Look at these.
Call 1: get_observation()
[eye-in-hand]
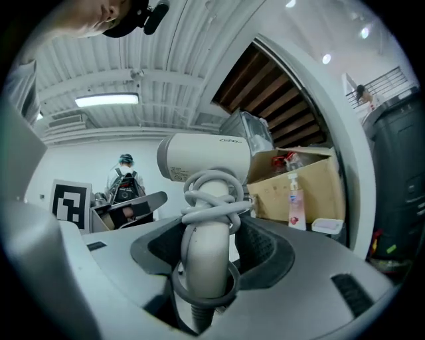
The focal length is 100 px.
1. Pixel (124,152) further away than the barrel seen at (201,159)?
Yes
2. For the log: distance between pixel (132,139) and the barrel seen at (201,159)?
Close to 3008 mm.
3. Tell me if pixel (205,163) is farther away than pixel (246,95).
No
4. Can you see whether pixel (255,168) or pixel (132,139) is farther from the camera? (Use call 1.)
Pixel (132,139).
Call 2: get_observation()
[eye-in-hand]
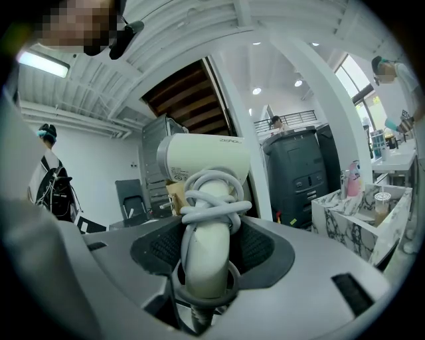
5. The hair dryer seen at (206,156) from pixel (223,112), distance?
It's about 1997 mm.
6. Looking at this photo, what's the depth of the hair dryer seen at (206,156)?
Maybe 109 mm.
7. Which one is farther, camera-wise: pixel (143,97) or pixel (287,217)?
Pixel (143,97) is more distant.
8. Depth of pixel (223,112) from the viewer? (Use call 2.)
It's about 1789 mm away.
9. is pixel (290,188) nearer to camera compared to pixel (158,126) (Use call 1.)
Yes
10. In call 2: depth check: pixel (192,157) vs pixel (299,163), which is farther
It's pixel (299,163).
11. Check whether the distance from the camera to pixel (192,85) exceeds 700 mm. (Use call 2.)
Yes
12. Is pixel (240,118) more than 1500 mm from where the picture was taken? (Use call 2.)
No
